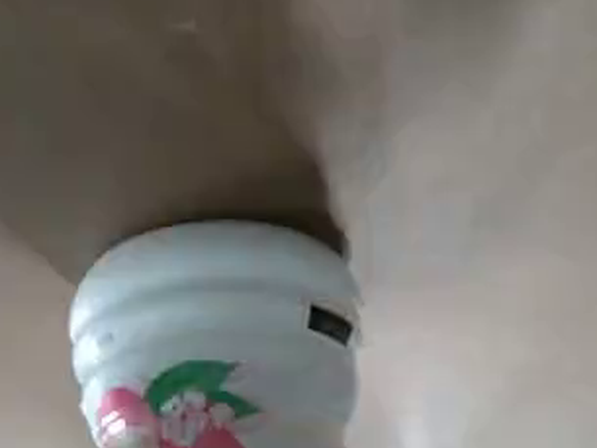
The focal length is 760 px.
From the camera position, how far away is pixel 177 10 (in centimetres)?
9.7

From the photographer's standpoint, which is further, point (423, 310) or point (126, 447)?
point (423, 310)

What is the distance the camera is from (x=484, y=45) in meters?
0.108

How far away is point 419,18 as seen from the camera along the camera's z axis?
102 millimetres

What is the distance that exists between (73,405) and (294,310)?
15.9 centimetres

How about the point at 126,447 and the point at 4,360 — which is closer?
the point at 126,447

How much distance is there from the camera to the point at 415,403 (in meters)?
0.296

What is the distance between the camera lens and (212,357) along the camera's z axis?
0.428 feet

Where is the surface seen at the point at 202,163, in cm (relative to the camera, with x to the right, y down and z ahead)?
(-1.6, -1.0, 12.9)

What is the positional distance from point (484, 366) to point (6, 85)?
193 mm

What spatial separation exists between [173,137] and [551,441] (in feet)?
1.095

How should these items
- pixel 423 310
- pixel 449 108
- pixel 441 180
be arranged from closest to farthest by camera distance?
pixel 449 108 < pixel 441 180 < pixel 423 310

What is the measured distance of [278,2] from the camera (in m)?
0.097

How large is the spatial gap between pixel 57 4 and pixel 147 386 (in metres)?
0.065

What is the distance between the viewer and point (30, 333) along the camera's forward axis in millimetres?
198

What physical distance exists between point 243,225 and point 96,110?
0.127 feet

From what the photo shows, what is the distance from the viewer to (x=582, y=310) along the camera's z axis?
21.1cm

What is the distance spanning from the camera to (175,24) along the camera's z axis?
0.099 m

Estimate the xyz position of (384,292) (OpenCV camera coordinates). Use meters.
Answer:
(0.021, 0.017, 0.188)

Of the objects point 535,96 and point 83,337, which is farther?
point 83,337

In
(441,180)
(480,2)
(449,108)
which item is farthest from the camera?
(441,180)

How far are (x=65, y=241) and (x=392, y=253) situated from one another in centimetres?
7.0

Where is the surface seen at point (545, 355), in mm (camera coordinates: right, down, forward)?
(80, 43, 248)
